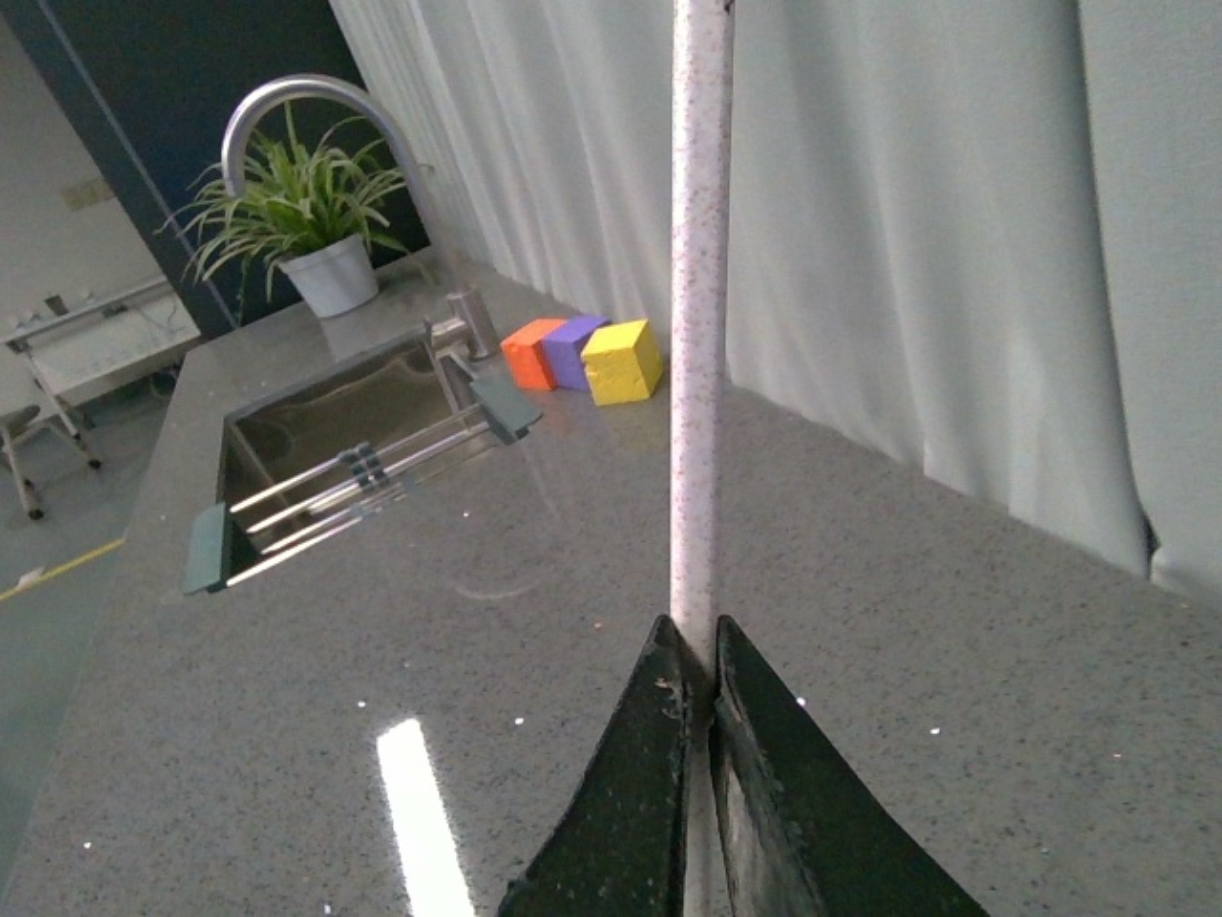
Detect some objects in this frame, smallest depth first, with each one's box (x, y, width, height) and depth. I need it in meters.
- white curtain: [1083, 0, 139, 604]; 0.259 m
- white curtain: [332, 0, 816, 573]; 0.443 m
- yellow cube: [580, 319, 83, 86]; 0.733 m
- purple cube: [542, 315, 67, 77]; 0.789 m
- metal sink rack: [183, 325, 357, 267]; 0.816 m
- orange cube: [502, 319, 65, 71]; 0.823 m
- metal faucet: [221, 75, 279, 284]; 0.959 m
- potted green plant: [179, 105, 228, 212]; 1.331 m

